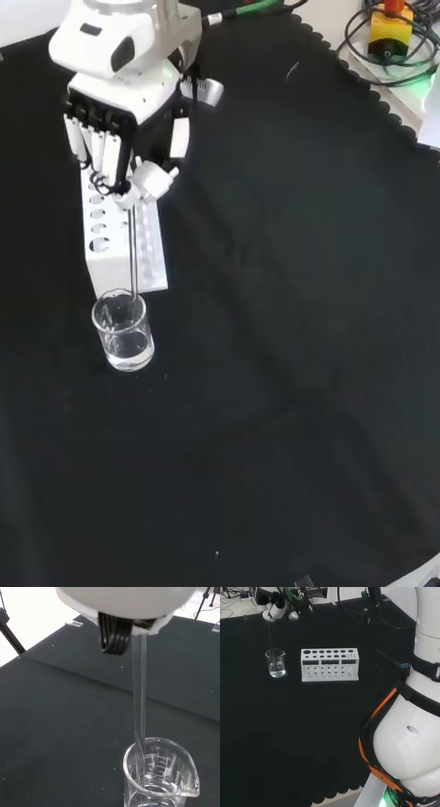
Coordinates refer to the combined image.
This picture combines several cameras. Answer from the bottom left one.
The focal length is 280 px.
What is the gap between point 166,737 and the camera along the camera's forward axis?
43.0 cm

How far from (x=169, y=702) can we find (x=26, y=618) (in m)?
2.23

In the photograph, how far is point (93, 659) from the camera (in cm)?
60.1

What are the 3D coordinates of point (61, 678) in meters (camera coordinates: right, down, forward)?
(-0.096, -0.037, 0.552)

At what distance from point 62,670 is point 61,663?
27mm

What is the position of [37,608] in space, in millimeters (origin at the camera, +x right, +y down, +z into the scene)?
(-673, -820, 2588)

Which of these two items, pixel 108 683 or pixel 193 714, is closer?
pixel 193 714

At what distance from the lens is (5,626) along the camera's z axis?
618mm

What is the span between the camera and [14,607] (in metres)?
2.63

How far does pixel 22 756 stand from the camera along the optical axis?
1.336ft

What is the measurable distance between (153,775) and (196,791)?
0.08 metres

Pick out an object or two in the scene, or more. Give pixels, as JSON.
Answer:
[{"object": "clear glass rod", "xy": [139, 697]}]

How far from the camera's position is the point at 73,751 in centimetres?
41.2

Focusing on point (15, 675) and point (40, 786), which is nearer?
point (40, 786)

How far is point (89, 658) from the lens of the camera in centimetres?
60.6

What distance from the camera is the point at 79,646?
0.65 metres

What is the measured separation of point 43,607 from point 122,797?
2.51 meters

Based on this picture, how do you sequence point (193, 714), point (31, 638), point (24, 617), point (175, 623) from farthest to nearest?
point (24, 617)
point (31, 638)
point (175, 623)
point (193, 714)
